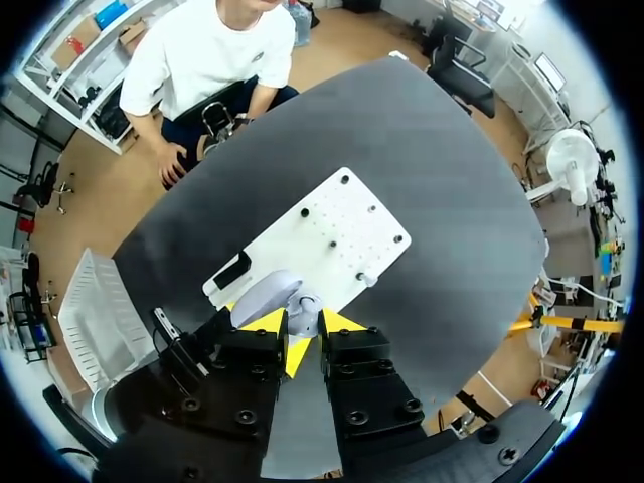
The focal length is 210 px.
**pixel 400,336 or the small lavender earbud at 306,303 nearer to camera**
The small lavender earbud at 306,303.

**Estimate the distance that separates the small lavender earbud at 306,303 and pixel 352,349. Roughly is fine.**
45 mm.

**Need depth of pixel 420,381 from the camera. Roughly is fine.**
274 mm.

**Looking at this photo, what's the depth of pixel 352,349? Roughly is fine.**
74 mm.

